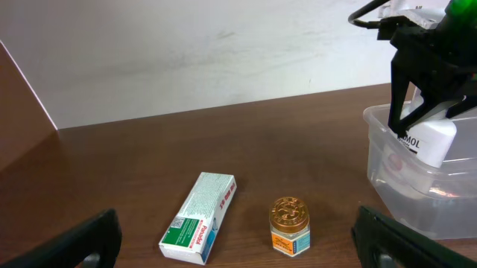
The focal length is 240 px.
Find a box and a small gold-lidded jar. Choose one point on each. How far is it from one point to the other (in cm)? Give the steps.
Box: pixel (186, 243), depth ≈ 25.1 cm
Small gold-lidded jar: pixel (288, 211), depth ≈ 24.2 cm
Difference in the image plane ≈ 11.1 cm
Depth difference = 25.1 - 24.2 = 0.9 cm
Straight-line distance = sqrt(difference in the image plane^2 + depth difference^2) = sqrt(11.1^2 + 0.9^2) = 11.1 cm
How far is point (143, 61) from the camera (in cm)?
58.0
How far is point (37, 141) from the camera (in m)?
0.618
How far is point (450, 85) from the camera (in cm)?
18.7
